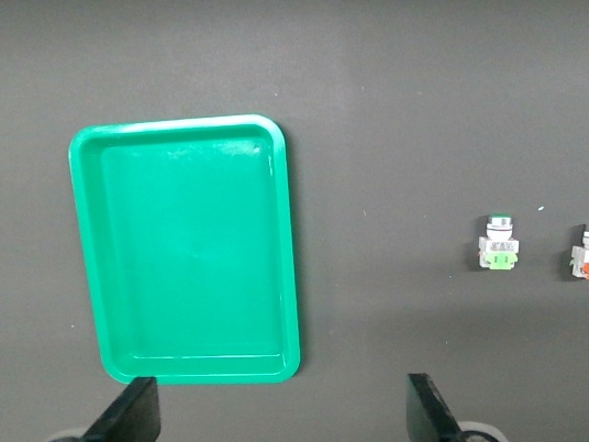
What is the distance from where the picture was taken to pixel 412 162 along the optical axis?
1.657 ft

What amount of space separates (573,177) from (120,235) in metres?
0.562

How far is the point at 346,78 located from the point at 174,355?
1.384 feet

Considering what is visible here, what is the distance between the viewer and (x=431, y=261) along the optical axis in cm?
51.8

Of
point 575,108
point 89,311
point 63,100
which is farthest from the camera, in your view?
point 89,311

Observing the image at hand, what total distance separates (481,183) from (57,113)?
0.529 metres

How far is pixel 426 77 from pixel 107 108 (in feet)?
1.271

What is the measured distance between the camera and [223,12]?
0.508 meters

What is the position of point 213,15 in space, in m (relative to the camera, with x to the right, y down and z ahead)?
(-0.094, -0.238, 0.509)

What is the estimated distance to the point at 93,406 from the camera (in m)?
0.605

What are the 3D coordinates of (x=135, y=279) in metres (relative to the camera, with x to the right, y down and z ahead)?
(-0.210, 0.078, 0.567)

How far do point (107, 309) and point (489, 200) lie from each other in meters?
0.501

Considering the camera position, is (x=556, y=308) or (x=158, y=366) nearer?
(x=556, y=308)

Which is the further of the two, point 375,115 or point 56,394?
point 56,394

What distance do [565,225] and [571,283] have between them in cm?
7.2

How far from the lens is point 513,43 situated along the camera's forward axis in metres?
0.474

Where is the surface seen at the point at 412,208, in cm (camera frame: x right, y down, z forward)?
(14.3, -1.5, 51.2)

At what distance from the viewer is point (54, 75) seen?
0.543 m

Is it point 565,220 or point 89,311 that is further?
point 89,311

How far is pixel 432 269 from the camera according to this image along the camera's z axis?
52.0cm

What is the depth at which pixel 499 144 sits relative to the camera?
0.490m

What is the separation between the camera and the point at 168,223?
1.805 ft

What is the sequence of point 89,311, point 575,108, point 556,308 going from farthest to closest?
point 89,311
point 556,308
point 575,108
